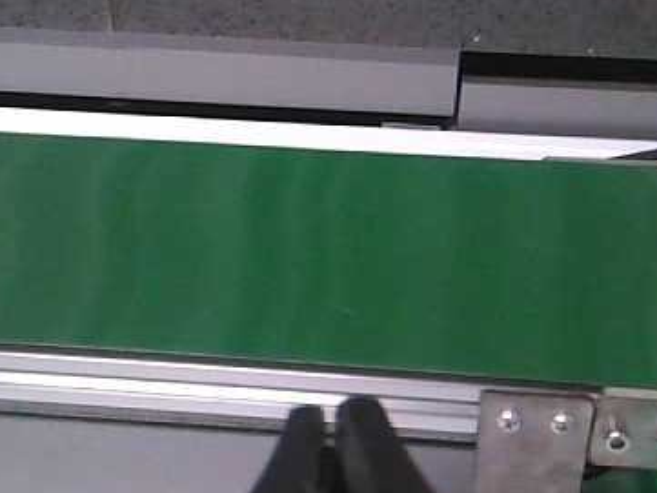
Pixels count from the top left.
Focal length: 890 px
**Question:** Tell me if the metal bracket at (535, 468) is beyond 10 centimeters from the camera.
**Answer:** Yes

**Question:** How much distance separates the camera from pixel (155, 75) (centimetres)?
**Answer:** 58.9 centimeters

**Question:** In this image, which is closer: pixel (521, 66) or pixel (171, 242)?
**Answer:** Pixel (171, 242)

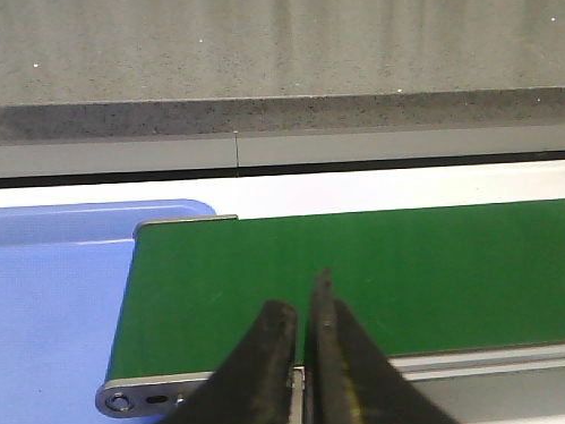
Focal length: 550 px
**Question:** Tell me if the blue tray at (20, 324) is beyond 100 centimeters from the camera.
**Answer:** No

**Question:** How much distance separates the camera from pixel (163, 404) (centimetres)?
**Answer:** 32.4 centimeters

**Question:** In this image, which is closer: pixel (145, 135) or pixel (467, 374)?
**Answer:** Pixel (467, 374)

